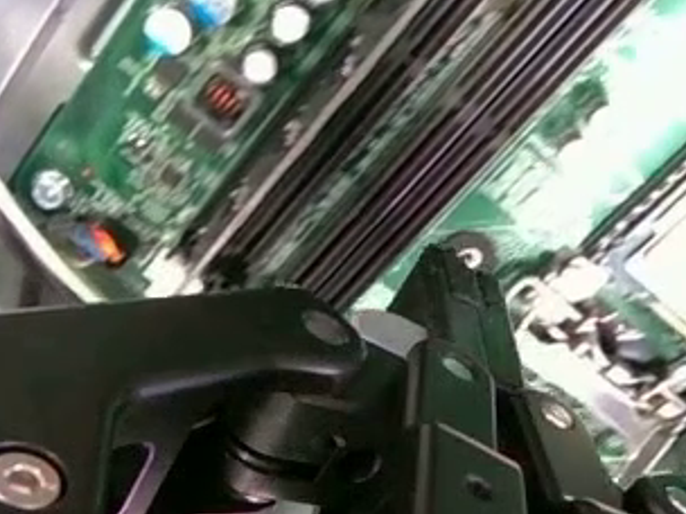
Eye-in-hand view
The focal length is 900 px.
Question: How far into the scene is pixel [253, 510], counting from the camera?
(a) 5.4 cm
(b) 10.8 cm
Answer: b

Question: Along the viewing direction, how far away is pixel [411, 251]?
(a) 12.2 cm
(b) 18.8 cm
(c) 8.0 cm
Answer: b

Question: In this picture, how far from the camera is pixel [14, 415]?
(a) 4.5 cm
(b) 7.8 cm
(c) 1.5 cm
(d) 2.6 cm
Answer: b

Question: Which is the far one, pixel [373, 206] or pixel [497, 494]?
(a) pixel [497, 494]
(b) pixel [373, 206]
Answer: b

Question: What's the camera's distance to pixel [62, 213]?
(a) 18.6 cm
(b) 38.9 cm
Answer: a

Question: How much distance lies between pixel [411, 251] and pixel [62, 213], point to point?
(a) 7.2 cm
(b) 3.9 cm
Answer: a

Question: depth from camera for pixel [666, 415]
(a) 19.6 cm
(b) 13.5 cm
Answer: a

